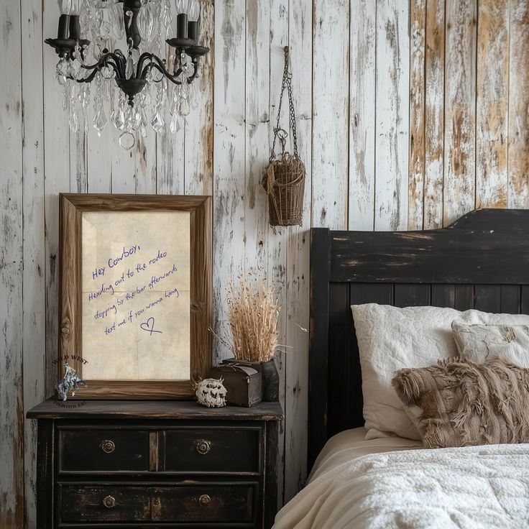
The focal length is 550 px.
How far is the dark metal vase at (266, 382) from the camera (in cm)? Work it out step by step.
Edge pixels: (222, 362), (275, 362)
Actual size ≈ 22.2 cm
Size in the image = 275 − 222 = 53 px
Depth = focal length × actual size ÷ size in the image = 550 × 22.2 ÷ 53 = 230.4 cm
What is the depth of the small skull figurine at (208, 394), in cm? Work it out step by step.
Edge pixels: (195, 392), (226, 392)
Actual size ≈ 12.6 cm
Size in the image = 226 − 195 = 31 px
Depth = focal length × actual size ÷ size in the image = 550 × 12.6 ÷ 31 = 223.5 cm
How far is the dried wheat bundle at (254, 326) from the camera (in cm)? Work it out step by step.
Edge pixels: (254, 280), (254, 361)
Actual size ≈ 34.0 cm
Size in the image = 361 − 280 = 81 px
Depth = focal length × actual size ÷ size in the image = 550 × 34.0 ÷ 81 = 230.9 cm
